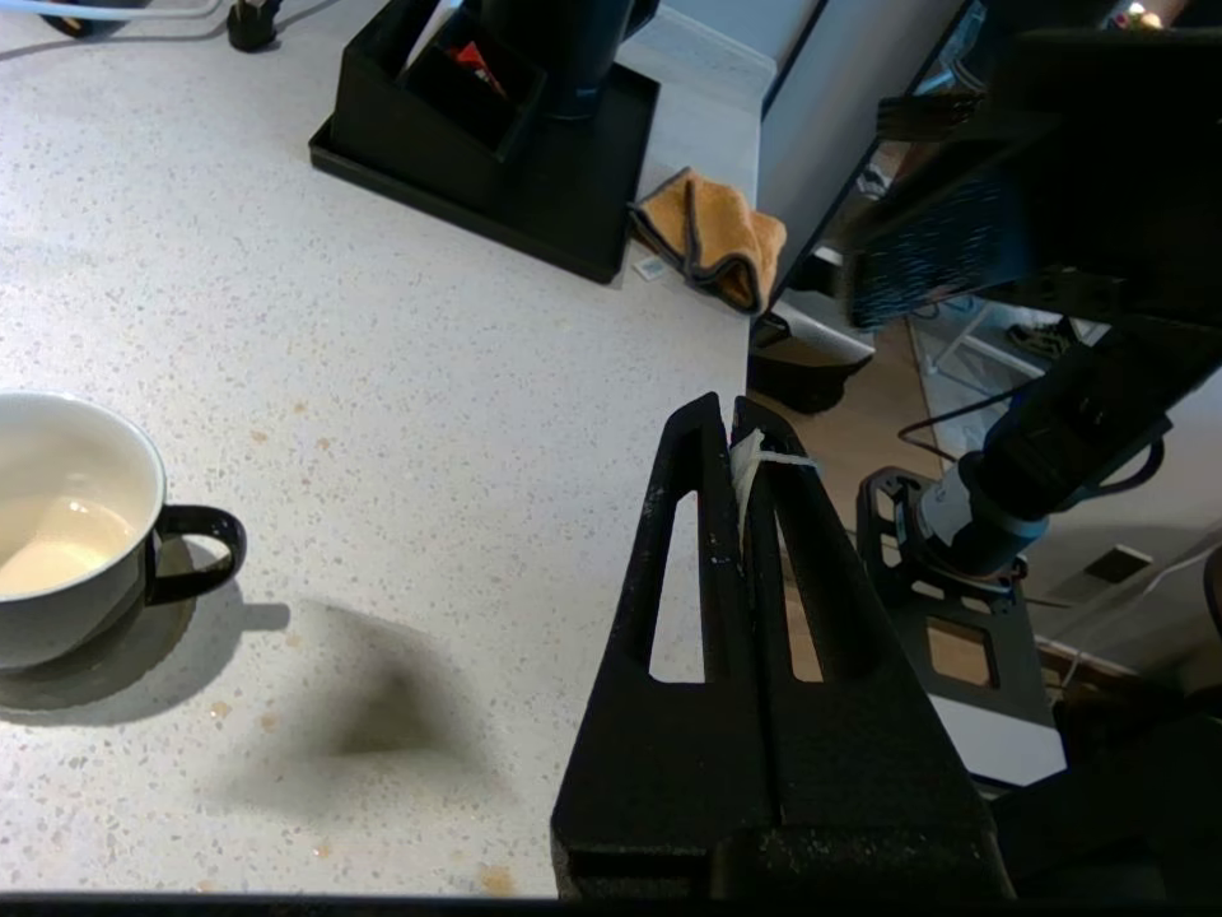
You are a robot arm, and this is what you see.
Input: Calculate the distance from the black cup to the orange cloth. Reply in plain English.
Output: Going straight from the black cup to the orange cloth covers 52.7 centimetres.
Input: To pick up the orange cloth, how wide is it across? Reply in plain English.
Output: The orange cloth measures 13.8 centimetres across.
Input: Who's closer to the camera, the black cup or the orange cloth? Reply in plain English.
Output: Between the black cup and the orange cloth, the one that comes first in depth is the black cup.
